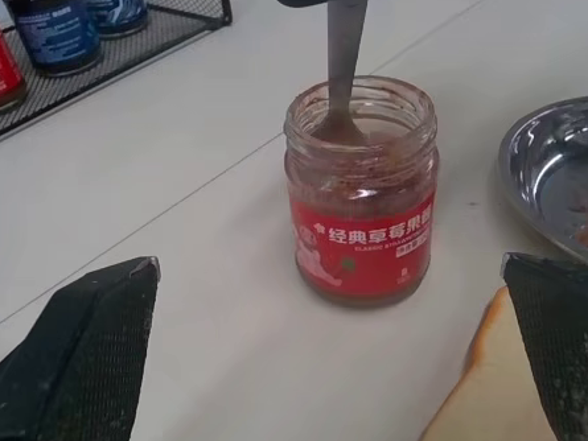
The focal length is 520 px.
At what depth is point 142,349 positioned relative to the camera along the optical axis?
90mm

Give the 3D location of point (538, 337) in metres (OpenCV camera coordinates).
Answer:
(0.042, 0.020, 0.089)

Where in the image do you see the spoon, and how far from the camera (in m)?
[342,64], 0.187 m

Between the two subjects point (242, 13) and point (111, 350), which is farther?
point (242, 13)

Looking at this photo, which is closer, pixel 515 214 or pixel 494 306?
pixel 494 306

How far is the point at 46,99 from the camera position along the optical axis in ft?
1.264

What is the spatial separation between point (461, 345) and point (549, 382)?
0.390 ft

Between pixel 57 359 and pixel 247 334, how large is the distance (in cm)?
15.5

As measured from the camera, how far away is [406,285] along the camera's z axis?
210 millimetres

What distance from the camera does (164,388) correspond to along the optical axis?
0.198 metres

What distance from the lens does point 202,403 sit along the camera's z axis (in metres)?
0.193

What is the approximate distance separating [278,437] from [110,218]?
15.7 cm

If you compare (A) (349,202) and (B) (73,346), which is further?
(A) (349,202)

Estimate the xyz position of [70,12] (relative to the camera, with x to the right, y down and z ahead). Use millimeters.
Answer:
(-170, -159, 394)

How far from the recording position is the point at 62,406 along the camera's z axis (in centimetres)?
6.0

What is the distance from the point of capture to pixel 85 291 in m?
0.076

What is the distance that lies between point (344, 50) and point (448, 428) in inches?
5.13

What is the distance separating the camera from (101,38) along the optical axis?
1.509 ft

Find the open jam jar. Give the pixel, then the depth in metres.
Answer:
(362, 189), 0.173 metres
